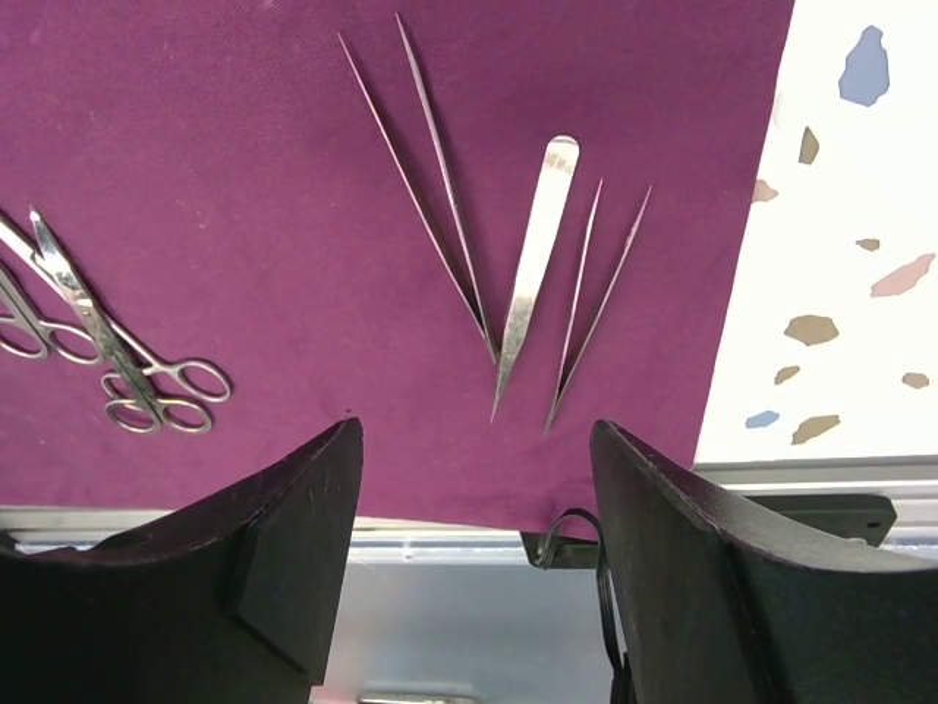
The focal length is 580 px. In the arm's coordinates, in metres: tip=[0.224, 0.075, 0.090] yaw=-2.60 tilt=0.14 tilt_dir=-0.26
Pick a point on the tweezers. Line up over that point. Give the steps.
Tweezers: pixel (535, 242)
Spot straight below the gripper: (499, 251)
Offset right in the image ≈ 0.013 m
Offset up in the image ≈ 0.006 m
Image right, in the arm's axes = (cos(yaw), sin(yaw)) = (cos(-2.60), sin(-2.60)) = (-0.857, -0.516)
Image up, in the arm's axes = (-sin(yaw), cos(yaw)) = (0.516, -0.857)
Move = offset right * image right + offset up * image up = 0.013 * (-0.857, -0.516) + 0.006 * (0.516, -0.857) = (-0.008, -0.012) m
Goal = tip + move = (0.224, 0.075) + (-0.008, -0.012) = (0.216, 0.063) m
Length of the move = sqrt((-0.008)^2 + (-0.012)^2) = 0.014 m
Lined up before the move (within 0.02 m)? 0.014 < 0.02, so yes
